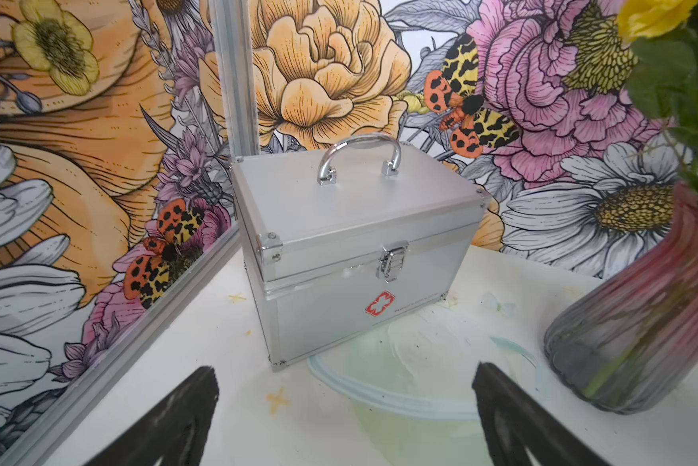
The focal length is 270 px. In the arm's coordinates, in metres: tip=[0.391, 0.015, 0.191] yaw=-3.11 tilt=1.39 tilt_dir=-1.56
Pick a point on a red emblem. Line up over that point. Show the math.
Red emblem: at (384, 300)
Going straight down, the gripper lands: below the picture
Gap right in the picture ≈ 0.057 m
Gap up in the picture ≈ 0.149 m
Picture right, in the arm's axes = (cos(yaw), sin(yaw)) = (cos(-3.11), sin(-3.11)) = (-1.000, -0.032)
Picture up, in the arm's axes = (-sin(yaw), cos(yaw)) = (0.032, -1.000)
Move = gap right * picture right + gap up * picture up = 0.057 * (-1.000, -0.032) + 0.149 * (0.032, -1.000) = (-0.052, -0.151) m
New position = tip + move = (0.391, 0.015) + (-0.052, -0.151) = (0.339, -0.136) m
Length of the move = sqrt((-0.052)^2 + (-0.151)^2) = 0.160 m
Lined up already (within 0.02 m)? 0.160 >= 0.02, so no
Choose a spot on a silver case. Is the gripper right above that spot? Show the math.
Silver case: at (313, 261)
Going straight down, the gripper lands: below the picture
Gap right in the picture ≈ -0.023 m
Gap up in the picture ≈ 0.110 m
Picture right, in the arm's axes = (cos(yaw), sin(yaw)) = (cos(-3.11), sin(-3.11)) = (-1.000, -0.032)
Picture up, in the arm's axes = (-sin(yaw), cos(yaw)) = (0.032, -1.000)
Move = gap right * picture right + gap up * picture up = -0.023 * (-1.000, -0.032) + 0.110 * (0.032, -1.000) = (0.027, -0.109) m
New position = tip + move = (0.391, 0.015) + (0.027, -0.109) = (0.418, -0.094) m
Length of the move = sqrt(0.027^2 + (-0.109)^2) = 0.112 m
Lined up (within 0.02 m)? 0.112 >= 0.02, so no
